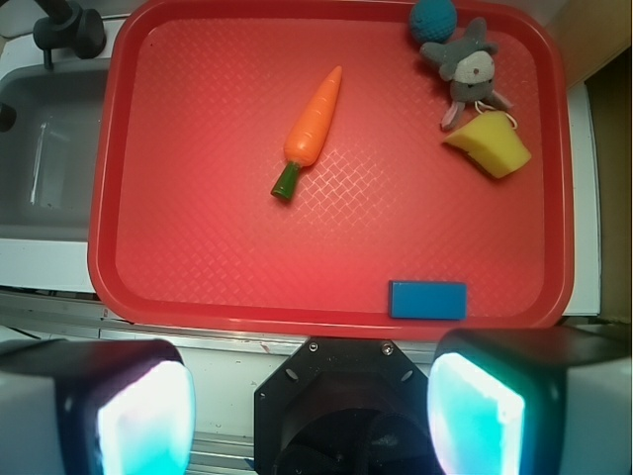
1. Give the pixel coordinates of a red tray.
198,237
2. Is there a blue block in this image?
yes
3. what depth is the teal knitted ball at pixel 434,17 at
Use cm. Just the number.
27.3
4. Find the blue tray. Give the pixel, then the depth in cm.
not visible
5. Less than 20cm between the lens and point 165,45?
no
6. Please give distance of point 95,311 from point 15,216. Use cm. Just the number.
12.9
